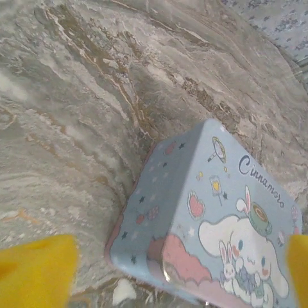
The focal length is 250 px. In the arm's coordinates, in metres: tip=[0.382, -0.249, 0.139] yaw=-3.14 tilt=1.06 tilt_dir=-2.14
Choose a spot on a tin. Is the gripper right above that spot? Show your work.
Tin: at (226, 193)
Going straight down, the gripper lands at: (60, 249)
Offset right in the image ≈ 0.092 m
Offset up in the image ≈ 0.042 m
Image right, in the arm's axes = (cos(yaw), sin(yaw)) = (cos(-3.14), sin(-3.14)) = (-1.000, -0.002)
Image up, in the arm's axes = (-sin(yaw), cos(yaw)) = (0.002, -1.000)
Move = offset right · image right + offset up · image up = 0.092 · (-1.000, -0.002) + 0.042 · (0.002, -1.000) = (-0.092, -0.042) m
Target = tip + move = (0.382, -0.249) + (-0.092, -0.042) = (0.290, -0.291) m
Distance to move = √((-0.092)² + (-0.042)²) = 0.101 m
Lined up (within 0.02 m)? 0.101 ≥ 0.02, so no
